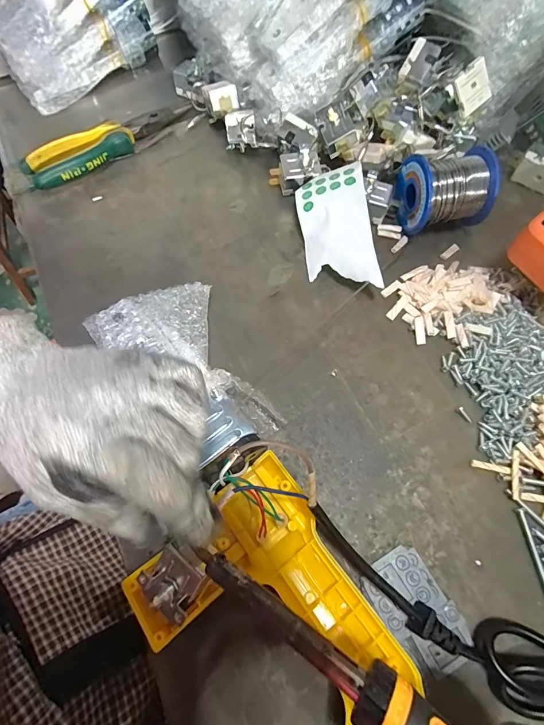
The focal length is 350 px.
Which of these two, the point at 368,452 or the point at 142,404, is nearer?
the point at 142,404

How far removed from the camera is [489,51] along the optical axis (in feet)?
1.088

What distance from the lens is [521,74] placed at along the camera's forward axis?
0.349 m

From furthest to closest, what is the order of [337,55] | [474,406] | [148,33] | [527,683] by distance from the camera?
[148,33] → [337,55] → [474,406] → [527,683]

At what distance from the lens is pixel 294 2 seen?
31.9 cm

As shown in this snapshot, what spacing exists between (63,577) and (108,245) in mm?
318

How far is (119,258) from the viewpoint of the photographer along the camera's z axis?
12.86 inches

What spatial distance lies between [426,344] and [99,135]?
38.7 centimetres

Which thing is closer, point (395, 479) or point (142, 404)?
point (142, 404)

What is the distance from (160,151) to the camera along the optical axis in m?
0.385

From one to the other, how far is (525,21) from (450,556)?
1.449 ft

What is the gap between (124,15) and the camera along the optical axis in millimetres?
397

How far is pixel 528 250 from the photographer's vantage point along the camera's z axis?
26.4 centimetres

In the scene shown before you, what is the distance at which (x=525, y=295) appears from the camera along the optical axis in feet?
0.996

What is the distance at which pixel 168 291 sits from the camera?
292 millimetres

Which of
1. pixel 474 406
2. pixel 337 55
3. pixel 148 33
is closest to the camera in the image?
pixel 474 406

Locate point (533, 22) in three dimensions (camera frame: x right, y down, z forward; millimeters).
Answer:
(228, -297, 308)

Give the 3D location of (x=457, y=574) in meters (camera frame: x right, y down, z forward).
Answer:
(0.121, 0.139, 0.232)

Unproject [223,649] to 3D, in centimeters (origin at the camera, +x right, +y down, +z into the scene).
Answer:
(-3.0, 17.6, 21.8)

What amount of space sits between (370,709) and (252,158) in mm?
435

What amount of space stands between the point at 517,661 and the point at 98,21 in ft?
2.194

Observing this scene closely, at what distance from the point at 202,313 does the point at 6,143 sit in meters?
0.349

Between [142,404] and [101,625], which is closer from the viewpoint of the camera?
[142,404]
